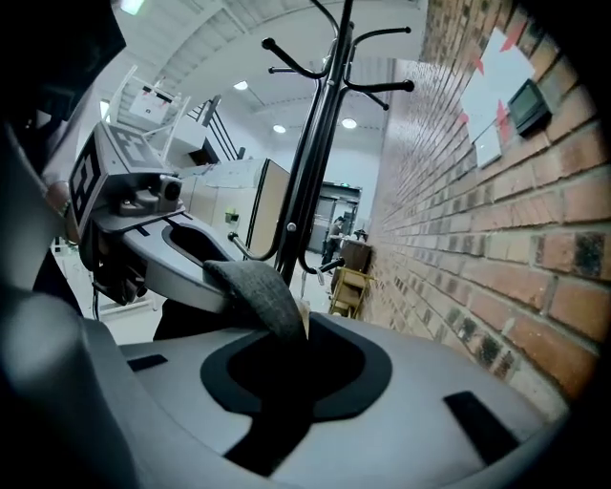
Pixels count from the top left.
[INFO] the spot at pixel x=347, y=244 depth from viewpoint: 1.88 metres
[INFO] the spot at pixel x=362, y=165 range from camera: 4.15 metres
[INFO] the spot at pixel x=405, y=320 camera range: 0.47 metres
